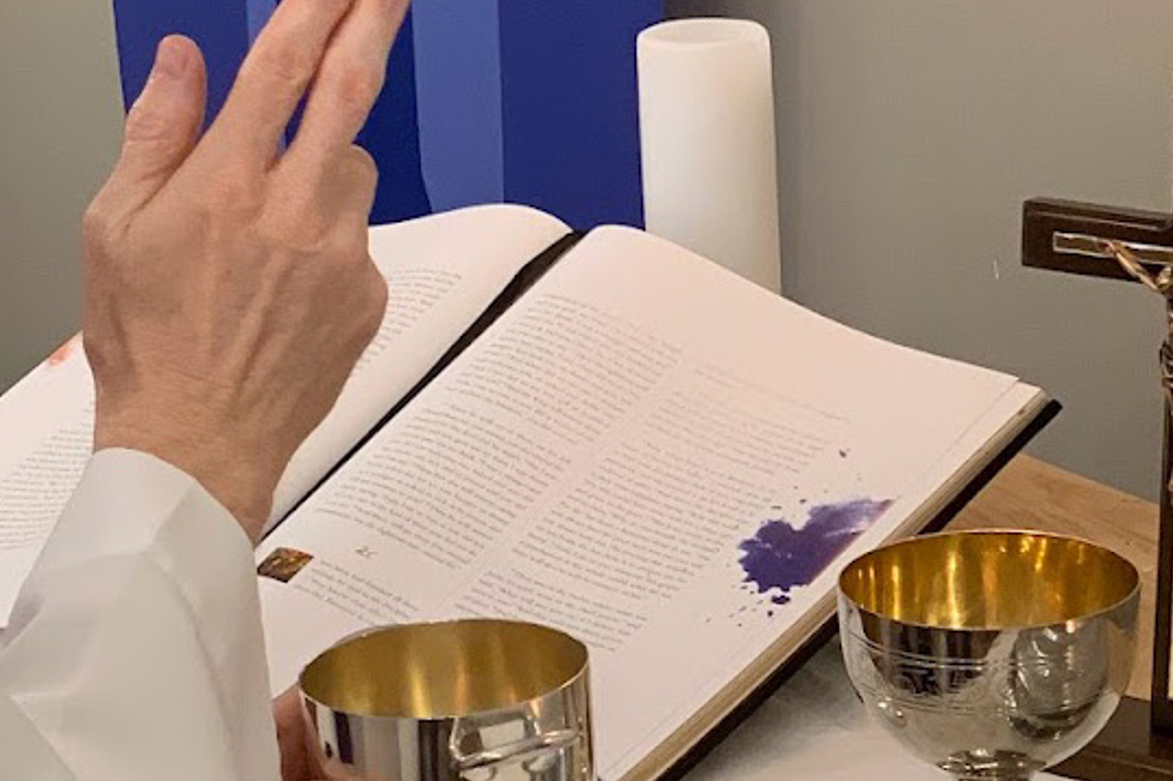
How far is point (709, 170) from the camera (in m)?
1.240
